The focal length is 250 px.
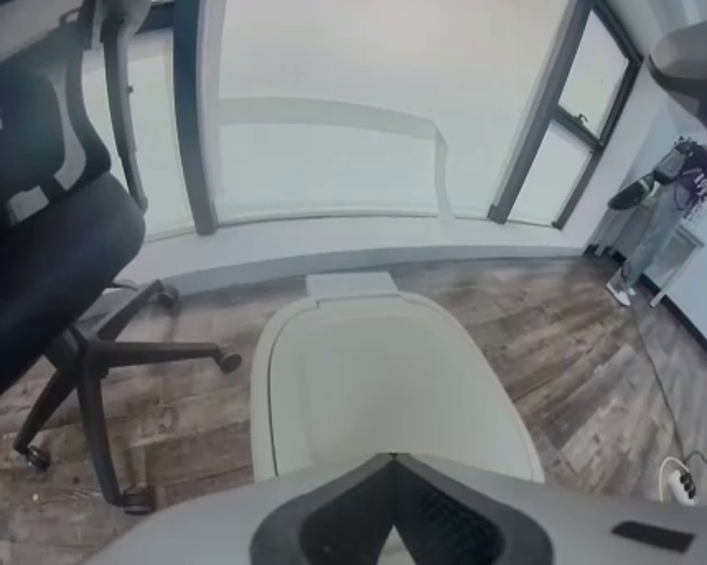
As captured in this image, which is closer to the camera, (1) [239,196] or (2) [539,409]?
(2) [539,409]

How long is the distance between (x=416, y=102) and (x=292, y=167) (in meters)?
0.62

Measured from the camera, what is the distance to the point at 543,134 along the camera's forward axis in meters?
1.17

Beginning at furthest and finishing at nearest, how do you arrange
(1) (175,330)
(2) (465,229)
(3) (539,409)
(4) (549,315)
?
(2) (465,229) → (4) (549,315) → (1) (175,330) → (3) (539,409)

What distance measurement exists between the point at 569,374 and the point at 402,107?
131.2 centimetres

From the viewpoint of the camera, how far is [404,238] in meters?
1.13

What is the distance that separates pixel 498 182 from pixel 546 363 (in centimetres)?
120.9

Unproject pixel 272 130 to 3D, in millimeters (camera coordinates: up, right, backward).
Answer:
(603, -325, -932)

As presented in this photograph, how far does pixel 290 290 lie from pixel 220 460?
0.57 meters

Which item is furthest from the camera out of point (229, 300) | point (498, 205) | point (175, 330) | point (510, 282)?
point (498, 205)

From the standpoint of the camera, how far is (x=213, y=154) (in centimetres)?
89.6

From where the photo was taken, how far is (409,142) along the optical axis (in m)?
1.12

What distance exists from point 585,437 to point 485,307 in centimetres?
61.7

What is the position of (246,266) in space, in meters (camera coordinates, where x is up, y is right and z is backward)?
(0.064, -0.372, -0.857)

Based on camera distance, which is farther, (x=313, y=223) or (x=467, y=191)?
(x=467, y=191)

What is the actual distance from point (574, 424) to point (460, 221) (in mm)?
1216

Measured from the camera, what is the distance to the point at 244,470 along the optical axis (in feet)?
1.35

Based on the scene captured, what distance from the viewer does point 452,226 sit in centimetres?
134.0

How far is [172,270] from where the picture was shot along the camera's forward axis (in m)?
0.79

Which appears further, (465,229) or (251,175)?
(465,229)

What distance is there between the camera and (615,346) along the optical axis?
83.8cm

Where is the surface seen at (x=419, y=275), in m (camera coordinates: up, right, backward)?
(0.033, 0.280, -1.042)

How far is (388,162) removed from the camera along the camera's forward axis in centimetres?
116.2
